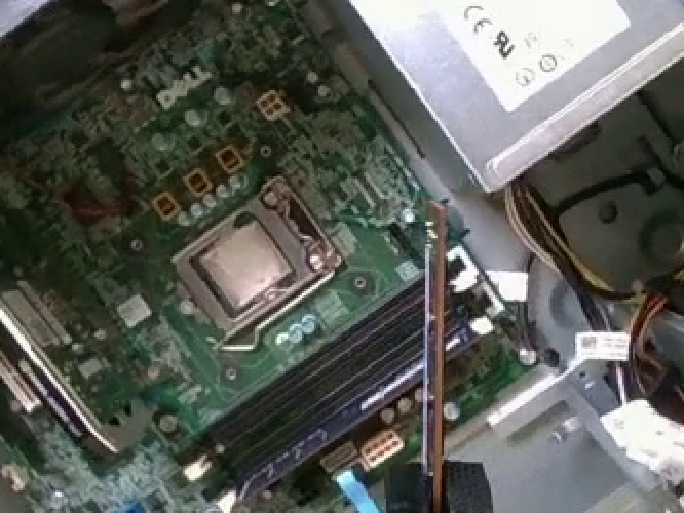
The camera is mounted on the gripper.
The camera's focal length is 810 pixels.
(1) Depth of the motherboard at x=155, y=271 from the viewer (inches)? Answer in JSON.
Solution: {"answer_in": 15.0}
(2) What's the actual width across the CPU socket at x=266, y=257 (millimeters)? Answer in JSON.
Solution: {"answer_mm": 68}
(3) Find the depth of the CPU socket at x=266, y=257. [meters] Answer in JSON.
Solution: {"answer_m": 0.376}
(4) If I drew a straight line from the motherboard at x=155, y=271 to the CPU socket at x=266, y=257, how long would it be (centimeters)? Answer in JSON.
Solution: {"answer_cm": 5.4}
